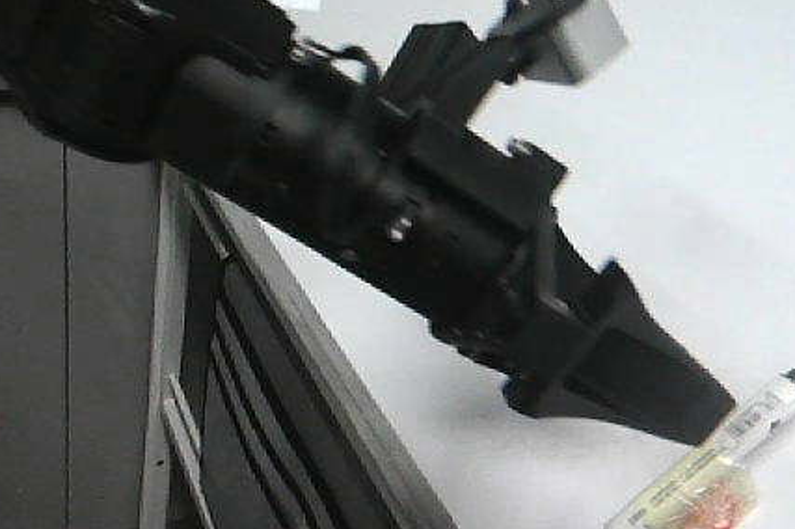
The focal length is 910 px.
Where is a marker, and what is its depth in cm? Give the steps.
Pixel: (687, 511)
Opposite edges: (677, 462), (734, 527)
Apparent span = sqrt((734 - 677)^2 + (527 - 462)^2) = 86 px
True span: about 3.5 cm
Depth = focal length * true span / apparent span = 910 * 3.5 / 86 = 37.0 cm
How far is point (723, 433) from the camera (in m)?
0.397
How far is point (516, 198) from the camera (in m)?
0.296
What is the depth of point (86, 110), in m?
0.288
